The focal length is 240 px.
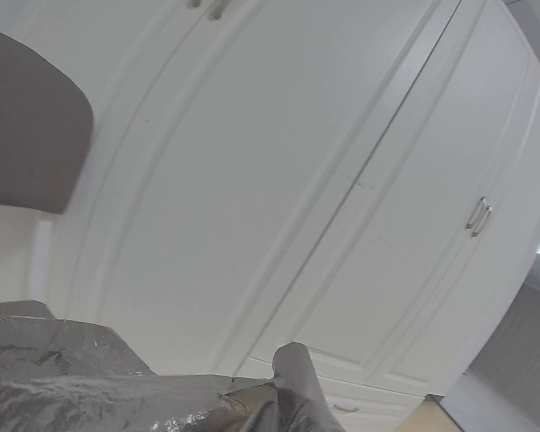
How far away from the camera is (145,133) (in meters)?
0.385

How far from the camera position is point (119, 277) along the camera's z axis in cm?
40.7

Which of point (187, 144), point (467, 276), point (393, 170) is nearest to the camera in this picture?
point (187, 144)

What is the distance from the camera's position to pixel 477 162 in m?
0.520

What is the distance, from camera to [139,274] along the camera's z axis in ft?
1.358

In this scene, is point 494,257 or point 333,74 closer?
point 333,74

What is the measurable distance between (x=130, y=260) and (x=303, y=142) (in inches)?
14.88

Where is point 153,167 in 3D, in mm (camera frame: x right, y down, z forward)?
(-195, -88, 395)

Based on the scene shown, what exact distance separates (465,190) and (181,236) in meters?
0.681

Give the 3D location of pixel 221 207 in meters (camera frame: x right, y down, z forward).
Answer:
(-0.085, -0.016, 0.426)

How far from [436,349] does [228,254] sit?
767 mm

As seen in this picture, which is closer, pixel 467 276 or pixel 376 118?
pixel 376 118

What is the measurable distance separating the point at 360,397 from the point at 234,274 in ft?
1.927

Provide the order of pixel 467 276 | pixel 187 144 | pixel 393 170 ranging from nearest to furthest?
1. pixel 187 144
2. pixel 393 170
3. pixel 467 276

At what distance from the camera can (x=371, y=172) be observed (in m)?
0.469

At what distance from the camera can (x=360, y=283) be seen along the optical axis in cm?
50.8

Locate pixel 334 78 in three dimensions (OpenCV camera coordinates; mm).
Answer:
(114, -261, 427)

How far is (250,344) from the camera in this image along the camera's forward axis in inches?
18.83

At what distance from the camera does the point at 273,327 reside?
0.483 metres

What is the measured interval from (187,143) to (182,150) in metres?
0.014

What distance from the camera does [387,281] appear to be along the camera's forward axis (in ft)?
1.711

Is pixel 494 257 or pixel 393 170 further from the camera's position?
pixel 494 257

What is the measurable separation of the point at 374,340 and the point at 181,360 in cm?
49.6
